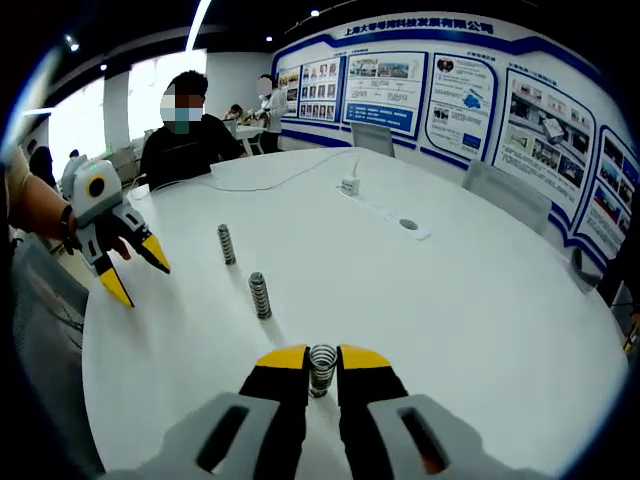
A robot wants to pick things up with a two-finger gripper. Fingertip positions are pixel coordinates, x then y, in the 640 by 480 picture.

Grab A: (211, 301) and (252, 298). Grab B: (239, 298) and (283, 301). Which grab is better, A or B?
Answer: B

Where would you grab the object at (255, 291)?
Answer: [[254, 320], [267, 280]]

